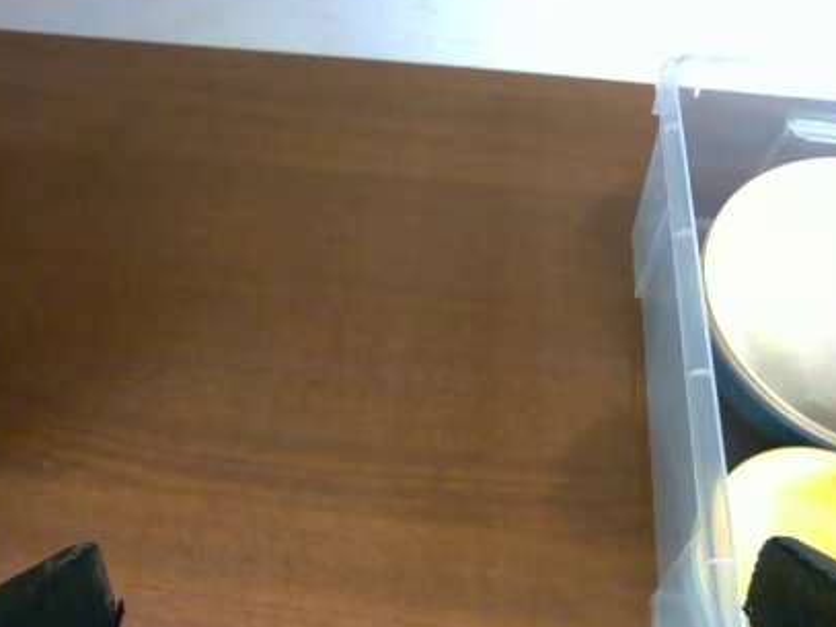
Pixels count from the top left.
**Question:** Give the straight-line distance between the yellow bowl at (810, 496) and the tool tip.
**Answer:** 31.4 centimeters.

